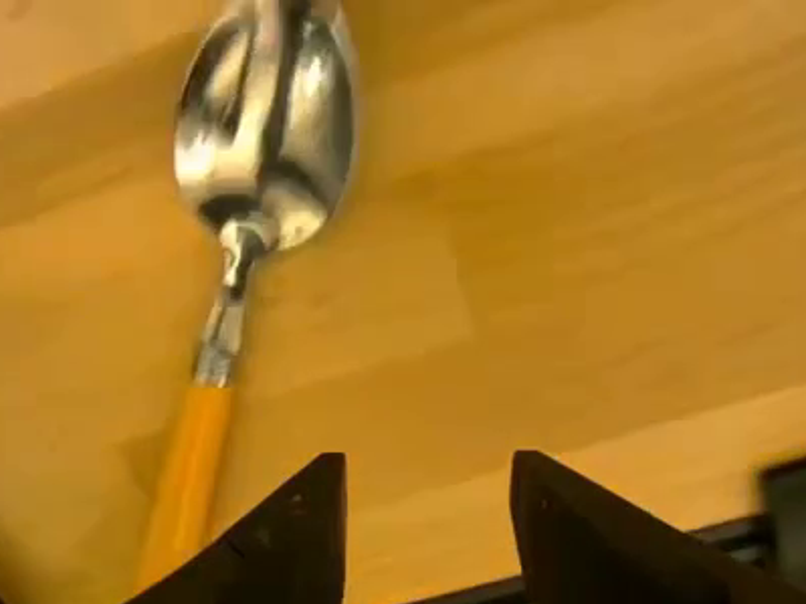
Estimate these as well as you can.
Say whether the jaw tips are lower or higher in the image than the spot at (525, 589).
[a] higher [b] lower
a

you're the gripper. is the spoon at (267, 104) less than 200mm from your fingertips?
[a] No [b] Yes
b

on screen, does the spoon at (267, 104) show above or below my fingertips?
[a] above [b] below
a

